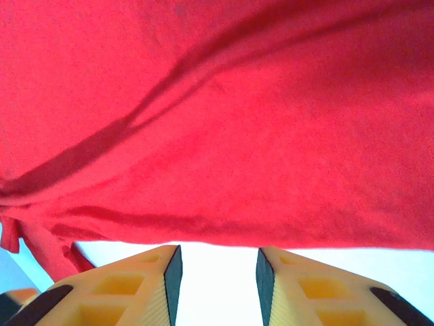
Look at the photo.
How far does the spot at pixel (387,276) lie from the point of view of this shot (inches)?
6.0 inches
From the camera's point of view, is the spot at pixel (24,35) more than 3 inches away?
yes
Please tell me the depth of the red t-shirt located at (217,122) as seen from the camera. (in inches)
6.1 inches
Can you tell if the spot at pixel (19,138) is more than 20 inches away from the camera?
no
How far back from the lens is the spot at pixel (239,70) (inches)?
5.3 inches
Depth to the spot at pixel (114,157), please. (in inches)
8.6 inches
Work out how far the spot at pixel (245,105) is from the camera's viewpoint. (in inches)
5.6 inches
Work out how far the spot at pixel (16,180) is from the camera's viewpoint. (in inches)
13.2 inches
